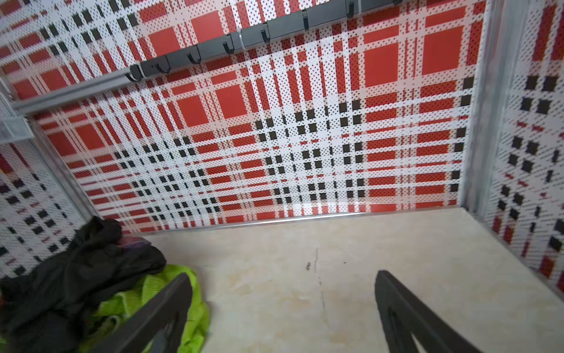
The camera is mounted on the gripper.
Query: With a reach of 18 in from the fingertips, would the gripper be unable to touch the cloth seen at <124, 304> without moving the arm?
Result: No
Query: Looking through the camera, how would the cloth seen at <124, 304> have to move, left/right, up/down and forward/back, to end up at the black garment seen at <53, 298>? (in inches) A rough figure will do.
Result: Left by 3 in; up by 1 in; back by 1 in
